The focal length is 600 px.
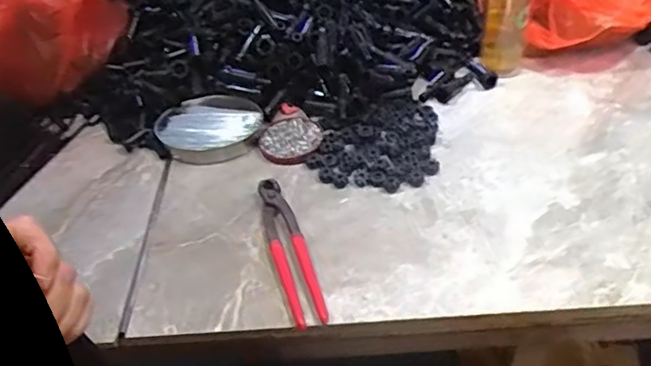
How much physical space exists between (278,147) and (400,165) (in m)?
0.156

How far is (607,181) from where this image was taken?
67.8 cm

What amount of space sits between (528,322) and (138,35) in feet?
2.115

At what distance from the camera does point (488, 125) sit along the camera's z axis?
0.769 metres

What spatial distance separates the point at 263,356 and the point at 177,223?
0.183m

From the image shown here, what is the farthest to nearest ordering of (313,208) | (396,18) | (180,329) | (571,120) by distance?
(396,18) → (571,120) → (313,208) → (180,329)

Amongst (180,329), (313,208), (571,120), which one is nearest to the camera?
(180,329)

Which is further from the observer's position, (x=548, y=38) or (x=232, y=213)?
(x=548, y=38)

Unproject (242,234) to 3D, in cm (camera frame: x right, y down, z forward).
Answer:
(-9.0, 5.6, 65.8)

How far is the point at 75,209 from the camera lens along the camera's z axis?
0.701 metres

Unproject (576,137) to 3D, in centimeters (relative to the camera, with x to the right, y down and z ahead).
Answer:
(30.6, -5.6, 73.4)

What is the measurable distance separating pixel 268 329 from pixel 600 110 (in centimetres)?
50.6

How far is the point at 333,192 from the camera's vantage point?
27.47 inches

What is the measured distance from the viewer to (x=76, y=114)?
82.6 centimetres

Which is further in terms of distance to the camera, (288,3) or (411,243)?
(288,3)

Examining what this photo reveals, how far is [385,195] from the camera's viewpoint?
688 mm

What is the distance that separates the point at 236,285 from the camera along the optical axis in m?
0.608

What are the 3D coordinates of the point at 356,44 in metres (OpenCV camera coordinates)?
(0.042, -0.189, 0.830)

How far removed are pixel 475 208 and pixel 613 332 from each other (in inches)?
7.14

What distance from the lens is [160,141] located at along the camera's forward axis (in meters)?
0.755

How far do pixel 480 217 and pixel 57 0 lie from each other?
59.3 cm

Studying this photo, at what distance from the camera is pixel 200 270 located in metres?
0.627
